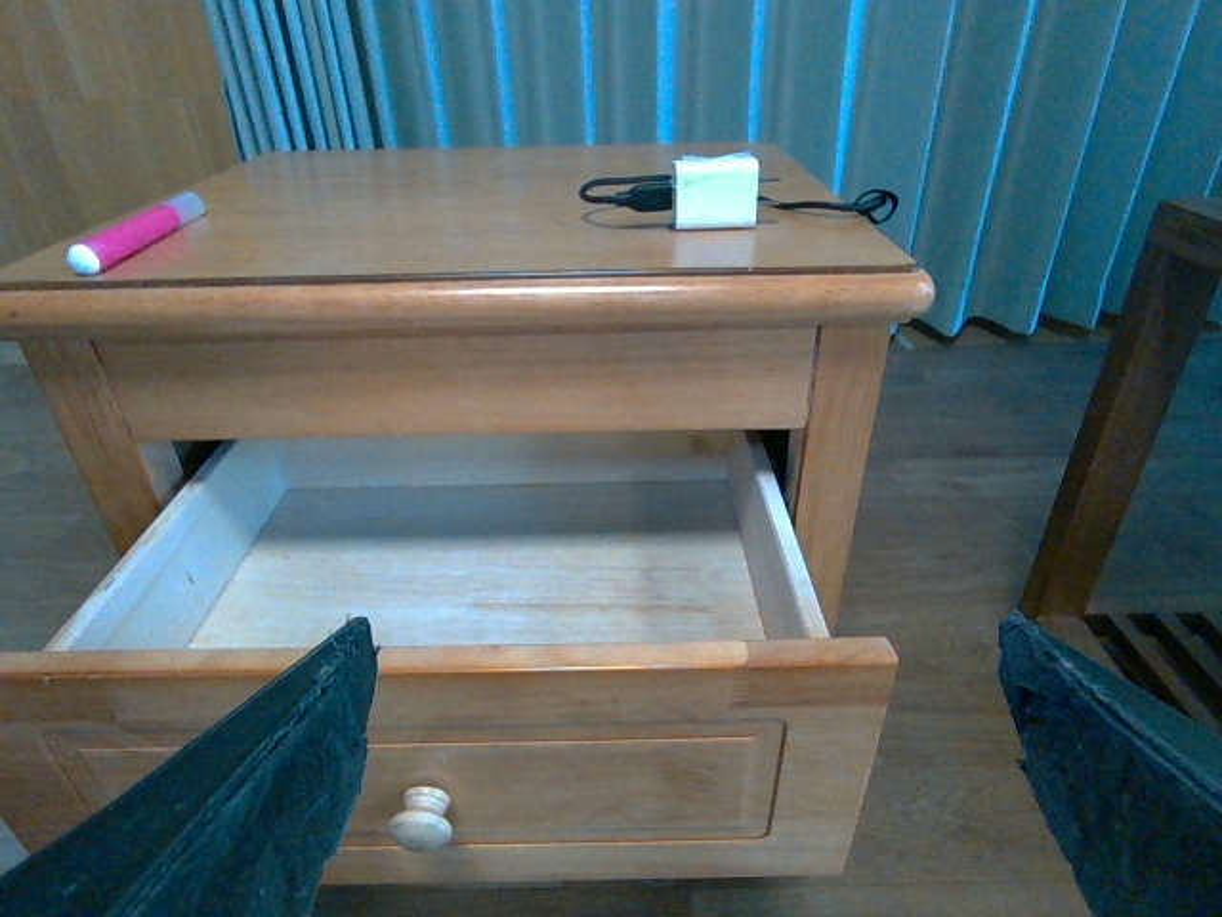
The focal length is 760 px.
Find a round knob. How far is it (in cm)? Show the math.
Pixel: (422, 830)
Opposite edges: (392, 819), (445, 819)
Size in the image = 445 - 392 = 53 px
Real size ≈ 2.1 cm
Depth = focal length × real size / size in the image = 760 × 2.1 / 53 = 30.1 cm
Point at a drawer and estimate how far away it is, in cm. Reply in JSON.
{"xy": [625, 692], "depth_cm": 28.1}
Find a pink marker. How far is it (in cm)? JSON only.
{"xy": [117, 243], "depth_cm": 39.5}
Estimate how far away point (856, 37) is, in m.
1.33
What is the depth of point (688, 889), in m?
0.61
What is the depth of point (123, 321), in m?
0.37
